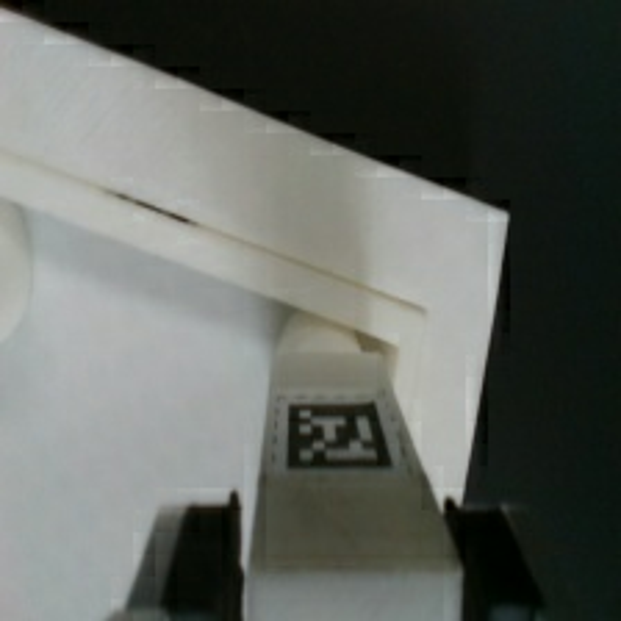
Q1. Tell me the distance between the camera and the point at 142,381. Use inches. Round it.
A1. 6

Q2. From where this photo was taken, how far away is the point at 98,572 (inches)? Round it.
A2. 6

Q3. More than 2.7 in between the camera and the point at 575,245? Return a boolean.
A3. True

Q4. How far is it from the point at 98,572 over to the point at 140,347 (inches)? Round it.
A4. 2

Q5. Please give distance of the point at 31,314 from the point at 505,431. Use inches. Round it.
A5. 7

